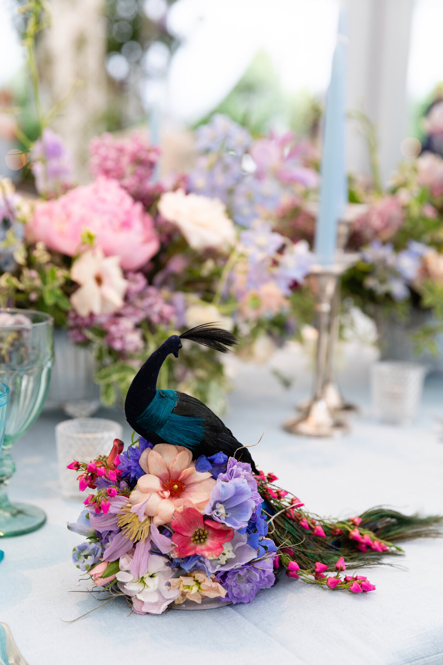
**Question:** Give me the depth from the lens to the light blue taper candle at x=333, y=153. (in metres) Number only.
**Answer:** 1.024

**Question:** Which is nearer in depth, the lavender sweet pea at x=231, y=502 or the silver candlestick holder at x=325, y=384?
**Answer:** lavender sweet pea

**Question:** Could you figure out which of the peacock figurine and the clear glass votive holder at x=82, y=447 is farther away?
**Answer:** clear glass votive holder

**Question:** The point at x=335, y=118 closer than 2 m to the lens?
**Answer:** Yes.

